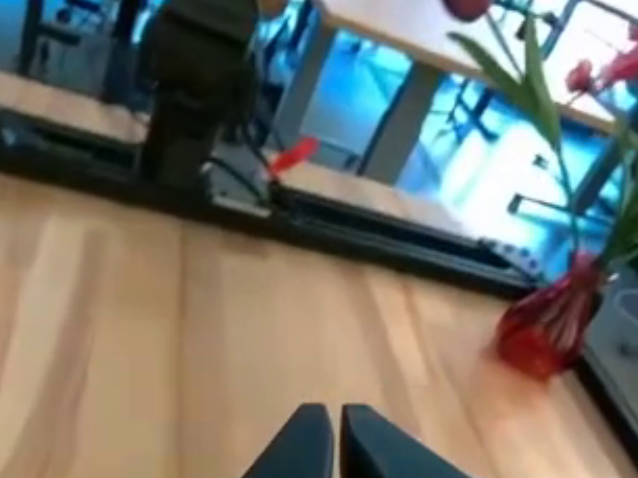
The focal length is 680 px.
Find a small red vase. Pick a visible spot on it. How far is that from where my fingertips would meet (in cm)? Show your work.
Where the fingertips would meet: at (349, 439), depth ~ 10.9 cm
Small red vase: at (545, 320), depth ~ 54.3 cm
Ahead = object depth - fingertip depth = 54.3 - 10.9 = 43.4 cm
Right of the fingertips ~ 20.0 cm
Down from the fingertips ~ -2.1 cm
Straight-line distance = sqrt(ahead**2 + right**2 + down**2) = sqrt(43.4**2 + 20.0**2 + (-2.1)**2) = 47.8 cm
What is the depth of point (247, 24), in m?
0.473
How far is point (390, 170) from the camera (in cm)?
182.8
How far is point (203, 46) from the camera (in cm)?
47.3
